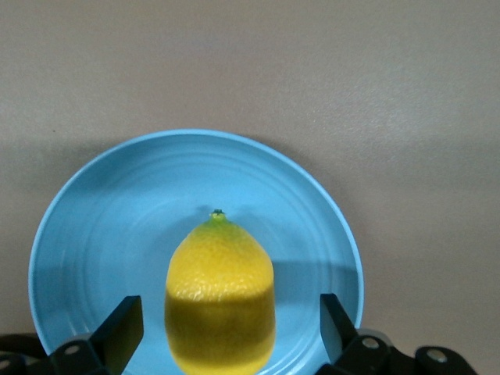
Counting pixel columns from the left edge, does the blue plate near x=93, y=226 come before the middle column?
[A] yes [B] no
A

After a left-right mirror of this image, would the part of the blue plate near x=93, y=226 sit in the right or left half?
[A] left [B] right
B

